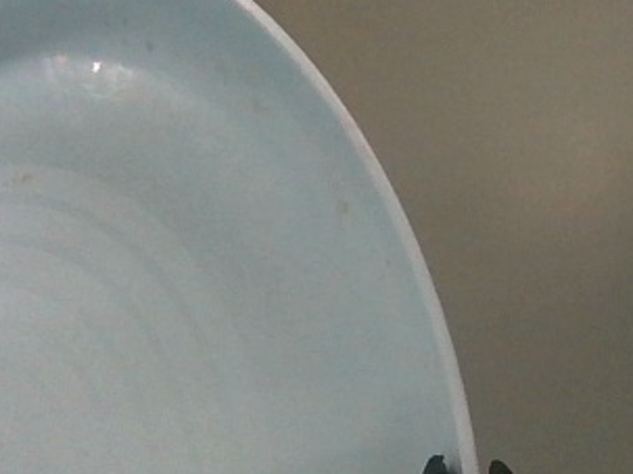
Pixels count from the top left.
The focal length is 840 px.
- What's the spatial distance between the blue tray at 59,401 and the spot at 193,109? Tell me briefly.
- About 0.052 m.
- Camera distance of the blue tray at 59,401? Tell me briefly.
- Somewhere near 0.137 m.
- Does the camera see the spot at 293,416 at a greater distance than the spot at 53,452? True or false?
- false
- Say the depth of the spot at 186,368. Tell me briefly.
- Somewhere near 0.124 m.
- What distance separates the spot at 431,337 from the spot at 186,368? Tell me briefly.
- Looks like 0.047 m.
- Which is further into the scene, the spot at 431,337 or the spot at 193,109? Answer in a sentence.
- The spot at 193,109 is further.
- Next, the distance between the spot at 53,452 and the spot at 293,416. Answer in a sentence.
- They're about 0.046 m apart.
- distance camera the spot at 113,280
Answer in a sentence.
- It's roughly 0.136 m from the lens.
